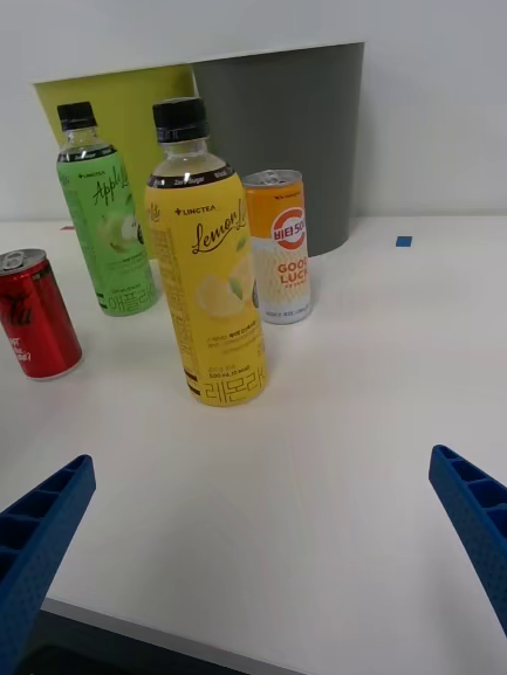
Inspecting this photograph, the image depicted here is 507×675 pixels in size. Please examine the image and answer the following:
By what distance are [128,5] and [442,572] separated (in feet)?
2.448

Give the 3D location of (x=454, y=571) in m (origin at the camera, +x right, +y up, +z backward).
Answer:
(0.099, -0.115, -0.222)

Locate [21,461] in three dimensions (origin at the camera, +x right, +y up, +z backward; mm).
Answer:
(-163, -87, -325)

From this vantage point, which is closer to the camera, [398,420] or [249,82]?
[398,420]

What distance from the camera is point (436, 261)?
52.2 cm

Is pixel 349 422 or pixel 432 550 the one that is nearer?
pixel 432 550

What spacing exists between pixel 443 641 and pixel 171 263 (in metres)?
0.242

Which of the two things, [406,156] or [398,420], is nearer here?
[398,420]

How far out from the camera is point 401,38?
1.816 ft

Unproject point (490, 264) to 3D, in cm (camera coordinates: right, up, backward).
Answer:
(26.2, 8.1, -50.0)

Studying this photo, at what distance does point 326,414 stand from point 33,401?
241 mm

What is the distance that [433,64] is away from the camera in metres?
0.559

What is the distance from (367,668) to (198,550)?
0.326 ft

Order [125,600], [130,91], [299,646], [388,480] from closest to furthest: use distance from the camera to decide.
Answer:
[299,646] < [125,600] < [388,480] < [130,91]

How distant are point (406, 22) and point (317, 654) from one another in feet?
2.111

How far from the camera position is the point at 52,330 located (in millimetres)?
390

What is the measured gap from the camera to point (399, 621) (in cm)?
20.7

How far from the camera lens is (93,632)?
22.9cm

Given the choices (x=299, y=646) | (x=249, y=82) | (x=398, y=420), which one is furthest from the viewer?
(x=249, y=82)

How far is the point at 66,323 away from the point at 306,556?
0.926 feet

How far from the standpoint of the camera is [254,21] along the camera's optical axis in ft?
1.931

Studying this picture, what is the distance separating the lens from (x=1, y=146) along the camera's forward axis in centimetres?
81.6

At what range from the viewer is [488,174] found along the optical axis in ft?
2.000
